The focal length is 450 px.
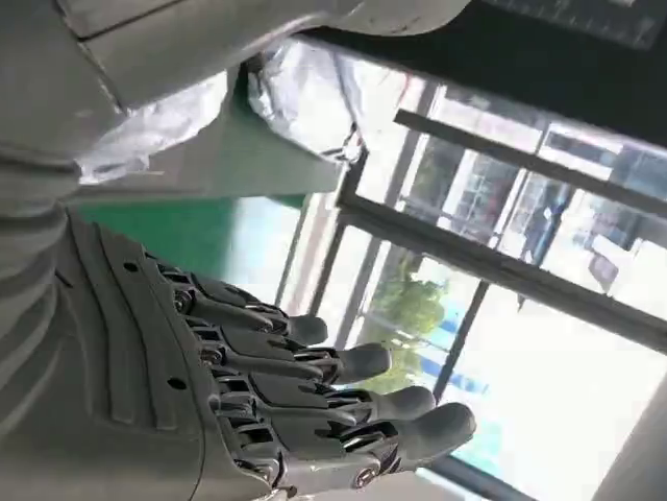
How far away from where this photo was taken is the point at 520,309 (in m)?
2.900

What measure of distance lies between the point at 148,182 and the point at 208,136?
7.0 cm

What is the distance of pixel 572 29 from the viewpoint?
25.3 centimetres

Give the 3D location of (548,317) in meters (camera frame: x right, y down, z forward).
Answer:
(1.416, 0.443, 2.836)

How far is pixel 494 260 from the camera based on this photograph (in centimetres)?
292.2

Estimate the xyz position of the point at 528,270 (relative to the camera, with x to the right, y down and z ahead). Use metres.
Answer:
(1.285, 0.134, 2.849)

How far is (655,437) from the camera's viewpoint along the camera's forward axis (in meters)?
2.597

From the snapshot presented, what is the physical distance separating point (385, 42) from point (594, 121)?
5.67 inches

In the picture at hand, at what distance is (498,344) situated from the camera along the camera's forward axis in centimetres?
297.9

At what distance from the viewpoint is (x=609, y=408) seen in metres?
2.744

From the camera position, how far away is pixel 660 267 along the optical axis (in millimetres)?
2588

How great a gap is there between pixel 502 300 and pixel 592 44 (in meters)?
2.899

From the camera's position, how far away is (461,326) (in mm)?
3056

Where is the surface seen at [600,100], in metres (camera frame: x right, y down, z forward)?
(0.161, -0.090, 0.256)

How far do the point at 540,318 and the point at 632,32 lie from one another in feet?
9.624

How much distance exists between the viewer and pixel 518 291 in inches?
113.23

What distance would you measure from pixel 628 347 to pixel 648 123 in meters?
3.025

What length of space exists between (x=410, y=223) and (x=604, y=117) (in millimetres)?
2879
